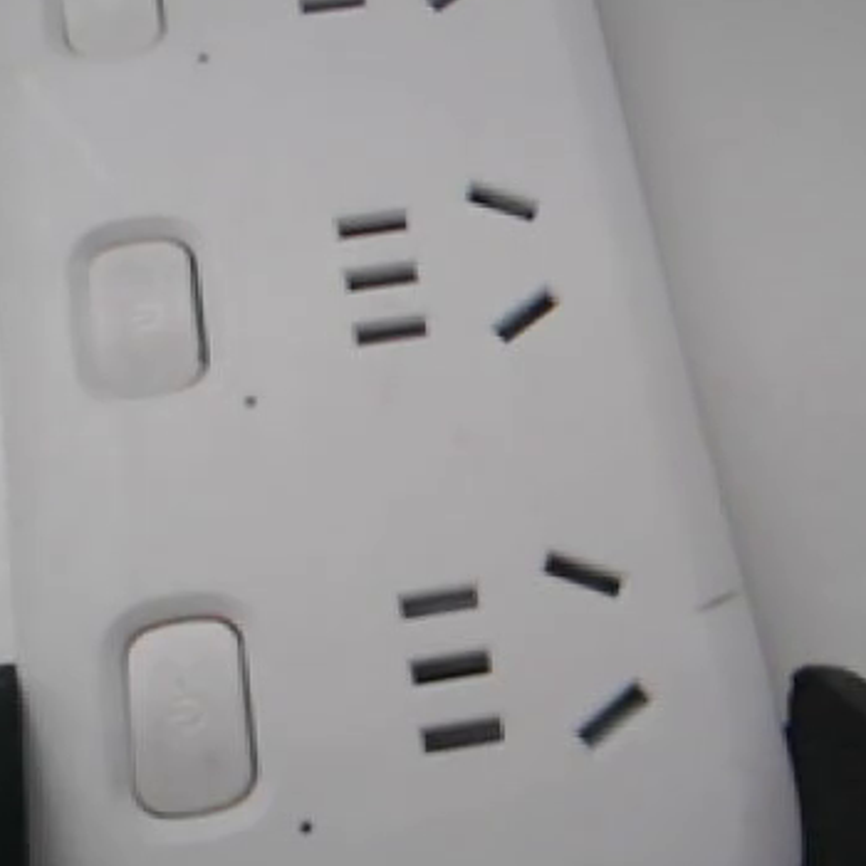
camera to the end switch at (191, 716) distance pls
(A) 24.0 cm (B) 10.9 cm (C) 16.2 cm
(B)
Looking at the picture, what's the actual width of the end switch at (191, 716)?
1.1 cm
